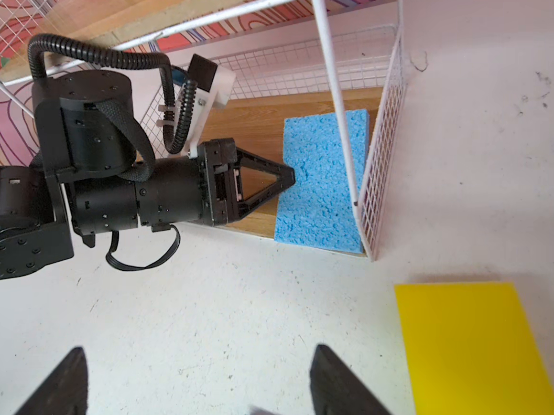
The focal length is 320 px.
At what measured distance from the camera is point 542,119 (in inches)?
13.48

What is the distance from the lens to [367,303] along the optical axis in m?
0.310

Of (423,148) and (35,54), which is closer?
(35,54)

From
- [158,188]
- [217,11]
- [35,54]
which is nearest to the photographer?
[217,11]

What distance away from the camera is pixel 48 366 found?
0.371 m

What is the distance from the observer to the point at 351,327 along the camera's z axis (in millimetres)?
305

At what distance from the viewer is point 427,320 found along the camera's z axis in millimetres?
267

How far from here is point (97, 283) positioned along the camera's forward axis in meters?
0.408

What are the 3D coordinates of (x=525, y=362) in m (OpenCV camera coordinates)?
(0.141, 0.085, 0.245)

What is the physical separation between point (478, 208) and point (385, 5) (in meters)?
0.308

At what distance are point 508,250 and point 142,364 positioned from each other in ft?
1.125

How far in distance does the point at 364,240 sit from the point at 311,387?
195 millimetres

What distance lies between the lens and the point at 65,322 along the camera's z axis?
0.394 m

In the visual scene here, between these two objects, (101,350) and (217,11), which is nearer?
(217,11)

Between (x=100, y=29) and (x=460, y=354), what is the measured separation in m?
0.301

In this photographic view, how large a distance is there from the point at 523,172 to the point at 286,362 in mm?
247

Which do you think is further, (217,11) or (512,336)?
(512,336)

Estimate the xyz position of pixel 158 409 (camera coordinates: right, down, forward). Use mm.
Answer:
(-119, 186, 313)

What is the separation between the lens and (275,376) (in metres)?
0.301

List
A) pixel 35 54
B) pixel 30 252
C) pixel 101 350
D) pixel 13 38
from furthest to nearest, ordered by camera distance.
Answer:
pixel 13 38 → pixel 101 350 → pixel 30 252 → pixel 35 54

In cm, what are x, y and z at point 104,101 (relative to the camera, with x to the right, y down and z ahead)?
(-11.0, -6.3, 18.2)

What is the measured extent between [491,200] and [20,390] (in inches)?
21.74

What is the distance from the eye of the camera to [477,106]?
36.6cm
